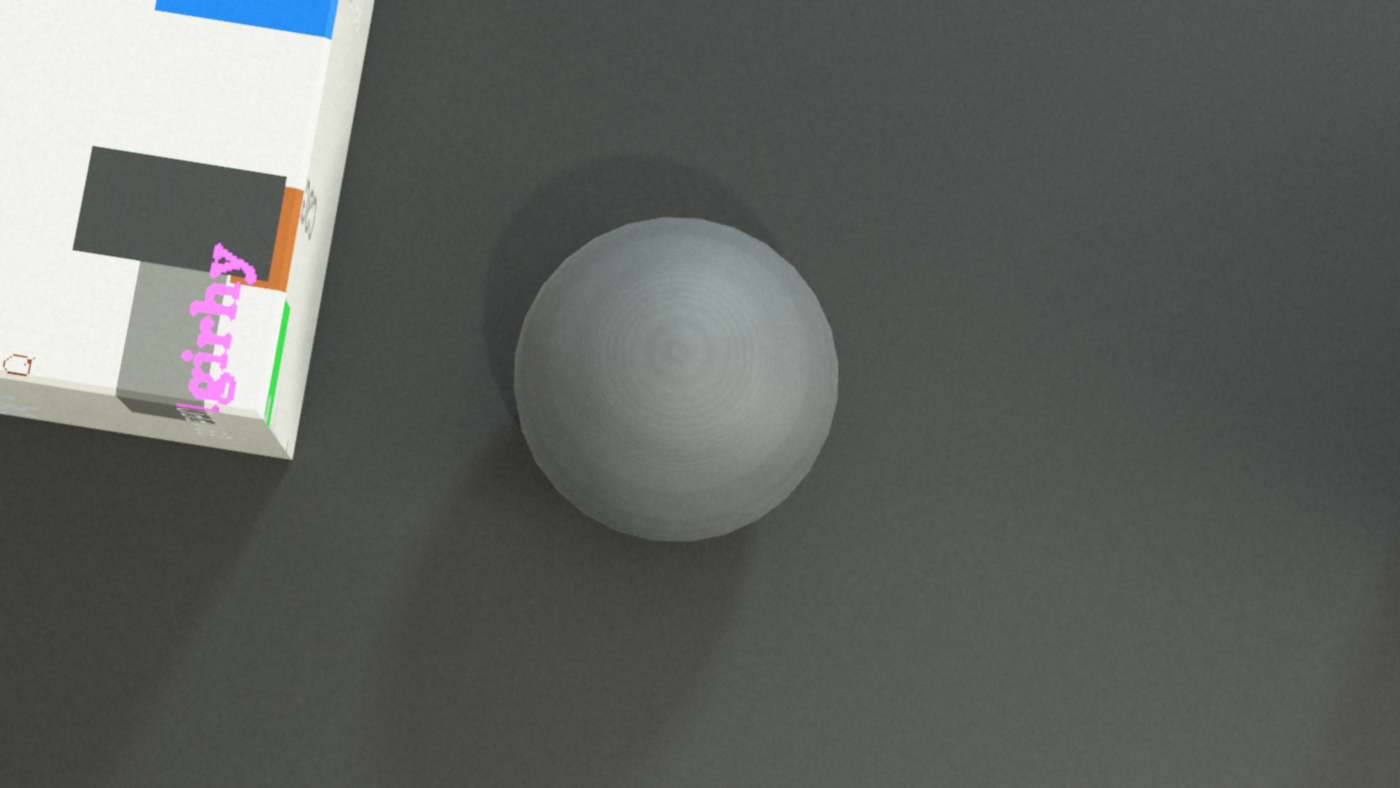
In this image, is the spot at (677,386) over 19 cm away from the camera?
yes

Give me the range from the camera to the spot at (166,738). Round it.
39 cm

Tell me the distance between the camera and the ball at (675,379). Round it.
36 cm

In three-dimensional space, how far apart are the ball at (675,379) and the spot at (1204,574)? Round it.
8 cm

